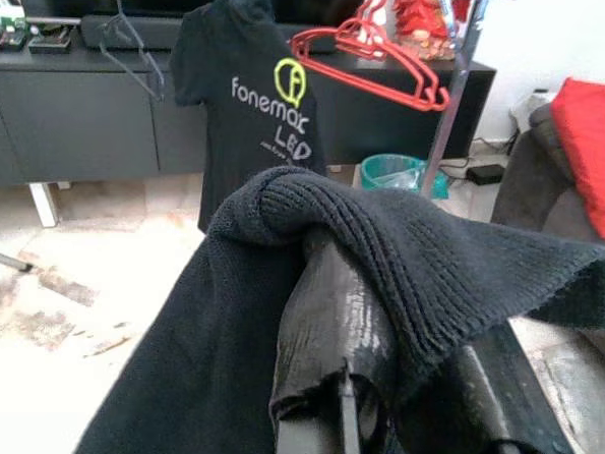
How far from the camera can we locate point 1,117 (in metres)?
1.04

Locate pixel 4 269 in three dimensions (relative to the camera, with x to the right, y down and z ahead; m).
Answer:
(-0.852, 0.121, 1.169)

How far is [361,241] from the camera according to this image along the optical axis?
6.3cm

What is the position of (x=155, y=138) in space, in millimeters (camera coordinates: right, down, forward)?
(-423, -251, 1176)

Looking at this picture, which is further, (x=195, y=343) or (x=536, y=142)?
(x=536, y=142)

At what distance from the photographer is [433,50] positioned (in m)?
1.39

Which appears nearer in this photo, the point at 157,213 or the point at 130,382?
the point at 130,382

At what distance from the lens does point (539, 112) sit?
108.0 centimetres

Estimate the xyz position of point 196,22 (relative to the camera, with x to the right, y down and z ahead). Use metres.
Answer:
(-0.195, -0.375, 0.756)

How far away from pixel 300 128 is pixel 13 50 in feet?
2.85

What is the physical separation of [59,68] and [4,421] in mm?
803

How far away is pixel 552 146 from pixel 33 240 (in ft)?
4.98

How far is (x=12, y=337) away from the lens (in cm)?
99.1

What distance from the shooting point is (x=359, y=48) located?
0.75 meters

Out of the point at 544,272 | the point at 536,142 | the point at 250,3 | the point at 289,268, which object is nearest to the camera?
the point at 544,272

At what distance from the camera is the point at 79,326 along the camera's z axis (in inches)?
40.52

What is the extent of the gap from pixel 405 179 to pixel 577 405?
756mm

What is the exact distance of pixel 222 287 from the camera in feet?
0.33

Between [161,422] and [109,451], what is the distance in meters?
0.02

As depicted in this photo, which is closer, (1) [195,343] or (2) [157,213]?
(1) [195,343]

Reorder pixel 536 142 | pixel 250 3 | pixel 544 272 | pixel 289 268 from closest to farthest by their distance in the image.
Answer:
pixel 544 272 < pixel 289 268 < pixel 250 3 < pixel 536 142

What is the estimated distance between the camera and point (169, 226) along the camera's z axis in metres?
1.39

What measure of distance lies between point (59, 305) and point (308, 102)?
33.77 inches
